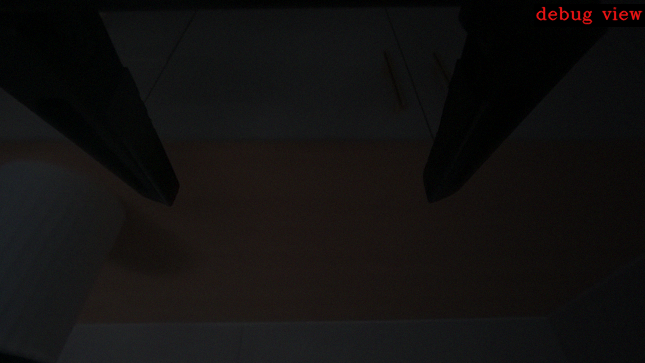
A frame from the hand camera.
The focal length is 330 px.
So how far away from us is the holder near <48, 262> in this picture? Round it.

around 14 inches

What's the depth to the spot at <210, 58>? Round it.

around 23 inches

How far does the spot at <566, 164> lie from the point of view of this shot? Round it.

around 16 inches

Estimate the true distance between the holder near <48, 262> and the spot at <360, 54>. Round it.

around 21 inches

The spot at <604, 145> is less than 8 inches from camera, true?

no

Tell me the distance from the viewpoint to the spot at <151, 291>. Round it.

around 27 inches

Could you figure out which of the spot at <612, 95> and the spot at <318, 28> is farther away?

the spot at <318, 28>

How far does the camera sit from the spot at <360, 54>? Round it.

around 23 inches

